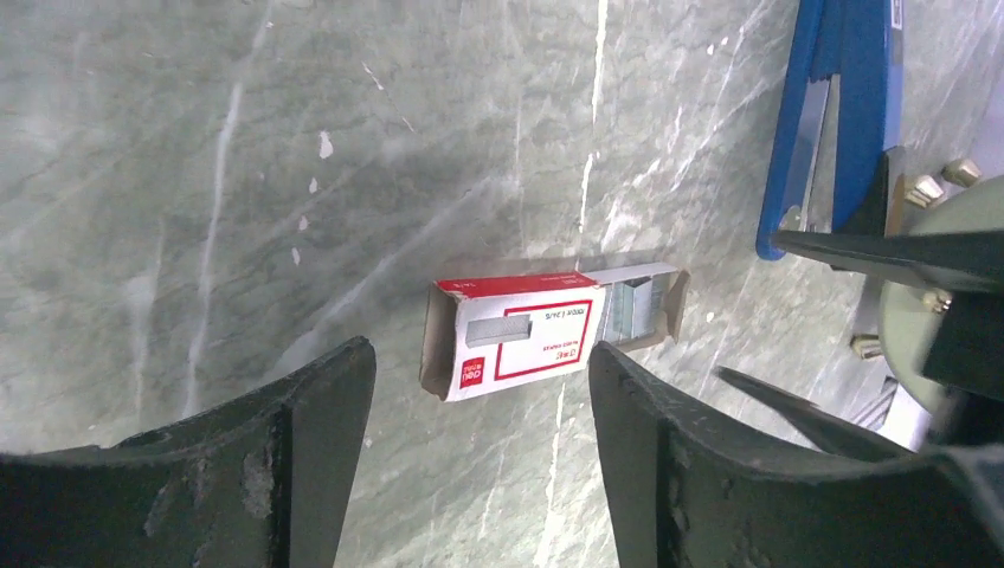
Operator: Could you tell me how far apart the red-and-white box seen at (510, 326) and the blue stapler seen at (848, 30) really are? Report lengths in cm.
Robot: 22.2 cm.
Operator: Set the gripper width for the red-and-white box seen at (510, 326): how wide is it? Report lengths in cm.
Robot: 3.9 cm.
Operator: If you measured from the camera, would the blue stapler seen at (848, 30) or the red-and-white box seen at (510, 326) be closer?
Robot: The red-and-white box.
